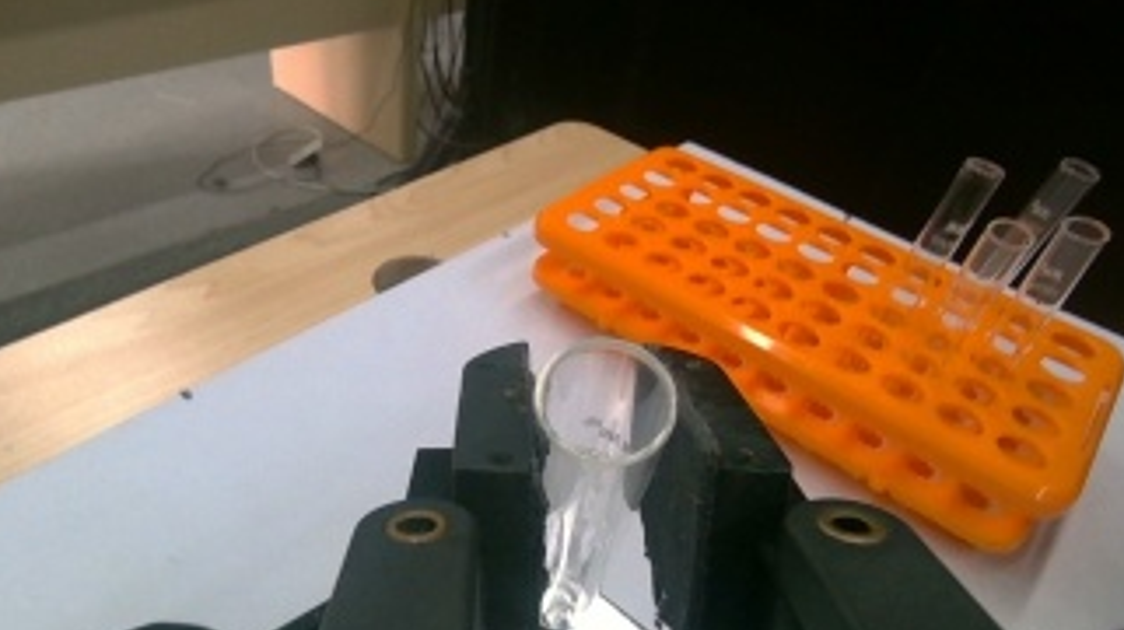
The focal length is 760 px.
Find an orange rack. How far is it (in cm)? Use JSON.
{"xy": [712, 267], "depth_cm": 34.1}
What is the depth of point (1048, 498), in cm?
26.2
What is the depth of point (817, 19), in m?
1.013
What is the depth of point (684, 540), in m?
0.086
